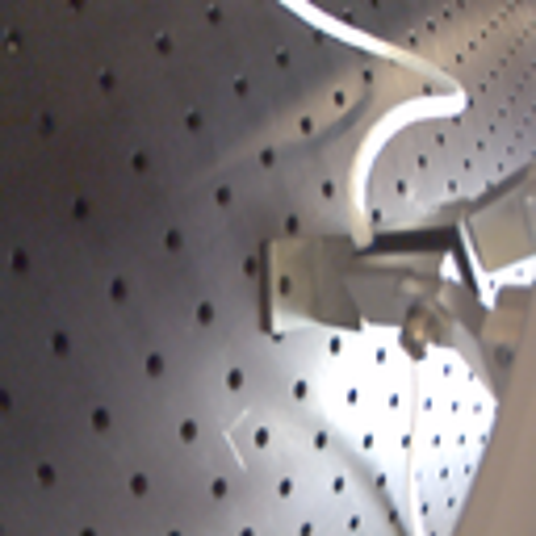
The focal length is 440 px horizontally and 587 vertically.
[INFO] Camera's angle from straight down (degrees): 35
